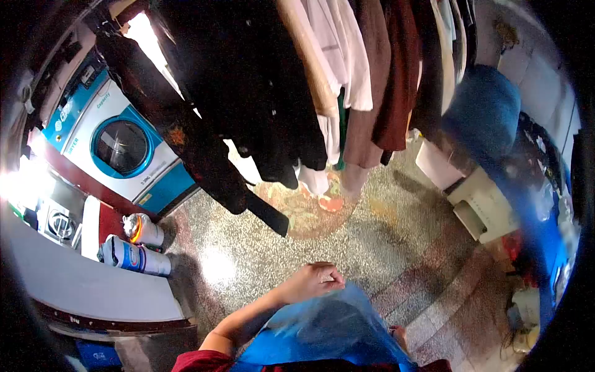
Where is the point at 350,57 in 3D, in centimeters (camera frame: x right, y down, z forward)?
(12.3, -27.1, 35.4)

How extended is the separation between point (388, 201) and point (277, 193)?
38.81 inches

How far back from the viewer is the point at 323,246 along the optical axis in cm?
142.3

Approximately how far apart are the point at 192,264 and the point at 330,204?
145.4cm

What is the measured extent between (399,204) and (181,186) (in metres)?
2.263

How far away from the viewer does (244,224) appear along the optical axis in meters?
1.667

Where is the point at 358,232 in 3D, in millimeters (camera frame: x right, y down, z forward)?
(500, 433, 1417)

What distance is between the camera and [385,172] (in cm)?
161.8

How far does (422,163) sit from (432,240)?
0.702 meters

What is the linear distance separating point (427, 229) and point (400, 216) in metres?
0.278

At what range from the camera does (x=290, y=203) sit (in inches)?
65.17

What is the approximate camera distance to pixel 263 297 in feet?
1.018

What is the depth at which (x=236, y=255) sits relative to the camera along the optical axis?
59.39 inches

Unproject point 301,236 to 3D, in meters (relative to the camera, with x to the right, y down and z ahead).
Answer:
(0.045, 0.468, 1.491)

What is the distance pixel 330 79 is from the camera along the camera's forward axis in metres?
0.339

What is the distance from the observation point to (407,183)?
152.1 centimetres

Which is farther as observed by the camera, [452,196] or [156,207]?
[156,207]

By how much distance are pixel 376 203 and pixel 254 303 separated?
1.386 metres

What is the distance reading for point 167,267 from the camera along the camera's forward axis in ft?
4.885
